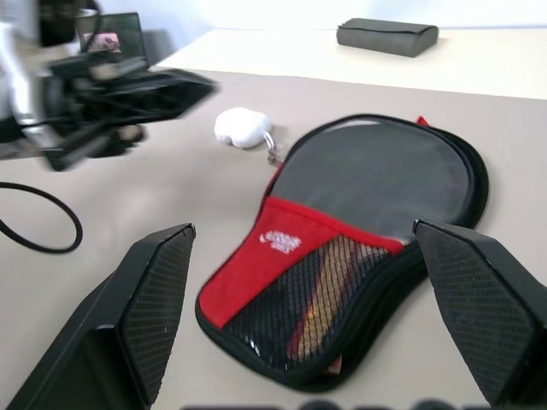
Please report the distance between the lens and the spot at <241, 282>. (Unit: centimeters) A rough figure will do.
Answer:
Somewhere near 26 centimeters.
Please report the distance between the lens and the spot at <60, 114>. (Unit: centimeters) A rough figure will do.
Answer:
Somewhere near 21 centimeters.
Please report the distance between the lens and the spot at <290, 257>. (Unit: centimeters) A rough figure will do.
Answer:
Somewhere near 26 centimeters.
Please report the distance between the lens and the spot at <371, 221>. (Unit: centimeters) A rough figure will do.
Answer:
Somewhere near 28 centimeters.
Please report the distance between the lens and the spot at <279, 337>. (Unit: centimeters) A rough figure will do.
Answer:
Somewhere near 22 centimeters.
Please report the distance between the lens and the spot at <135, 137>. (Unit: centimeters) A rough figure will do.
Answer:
Somewhere near 25 centimeters.
